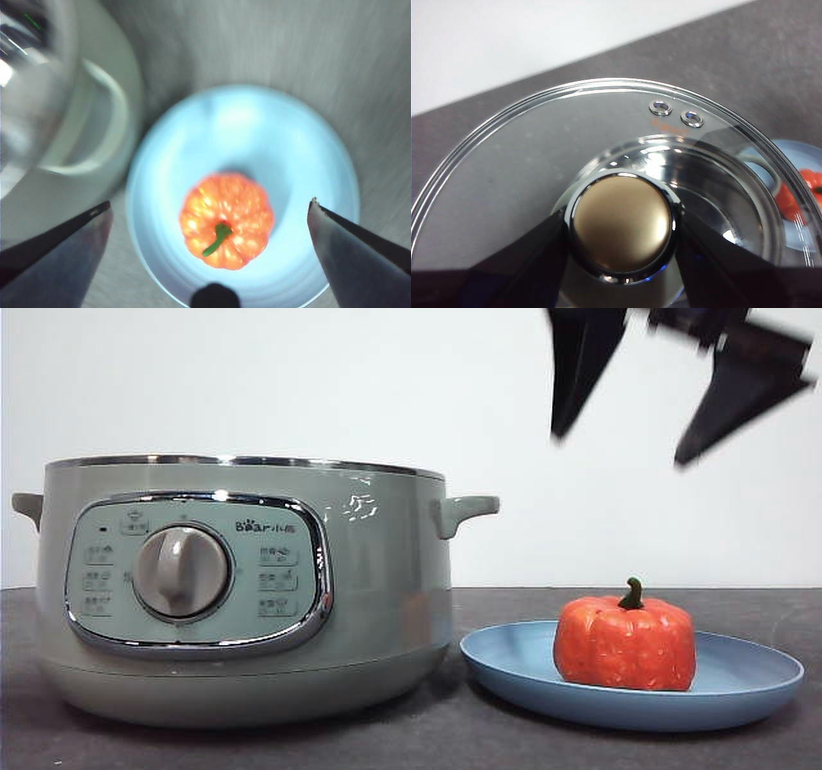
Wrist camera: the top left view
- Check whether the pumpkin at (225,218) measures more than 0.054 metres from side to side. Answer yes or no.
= yes
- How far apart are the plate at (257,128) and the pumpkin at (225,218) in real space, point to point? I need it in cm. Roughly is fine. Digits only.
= 10
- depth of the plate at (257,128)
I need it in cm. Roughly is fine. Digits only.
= 28
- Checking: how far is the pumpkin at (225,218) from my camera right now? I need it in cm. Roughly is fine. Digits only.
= 22
